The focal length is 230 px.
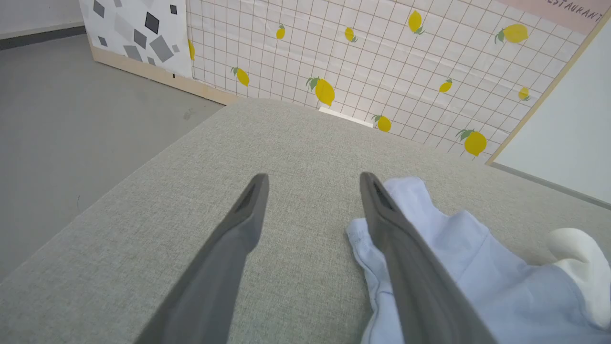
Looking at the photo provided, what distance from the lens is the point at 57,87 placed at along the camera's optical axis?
859 millimetres

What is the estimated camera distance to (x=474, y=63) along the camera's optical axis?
67.3 centimetres

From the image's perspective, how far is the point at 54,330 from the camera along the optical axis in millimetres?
123

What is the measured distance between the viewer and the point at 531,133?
0.881 m

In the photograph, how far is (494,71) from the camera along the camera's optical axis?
66.8 cm

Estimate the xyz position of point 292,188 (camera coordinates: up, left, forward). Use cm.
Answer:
(-2.5, 1.2, 24.9)

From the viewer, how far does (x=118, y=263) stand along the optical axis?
0.520 feet

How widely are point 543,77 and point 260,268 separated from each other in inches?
36.05

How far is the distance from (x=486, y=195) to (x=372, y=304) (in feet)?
0.795

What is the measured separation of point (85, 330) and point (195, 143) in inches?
7.73

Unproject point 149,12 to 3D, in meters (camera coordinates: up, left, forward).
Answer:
(0.556, 0.564, 0.836)

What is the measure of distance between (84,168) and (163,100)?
1.362 ft

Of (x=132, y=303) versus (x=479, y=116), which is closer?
(x=132, y=303)

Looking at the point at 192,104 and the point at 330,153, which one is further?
the point at 192,104

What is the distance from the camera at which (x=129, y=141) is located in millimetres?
730

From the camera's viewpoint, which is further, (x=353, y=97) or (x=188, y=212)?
(x=353, y=97)

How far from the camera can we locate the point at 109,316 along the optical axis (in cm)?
13.5

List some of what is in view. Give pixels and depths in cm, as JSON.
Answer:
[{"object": "lemon-print screen", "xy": [382, 62], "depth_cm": 74.0}]
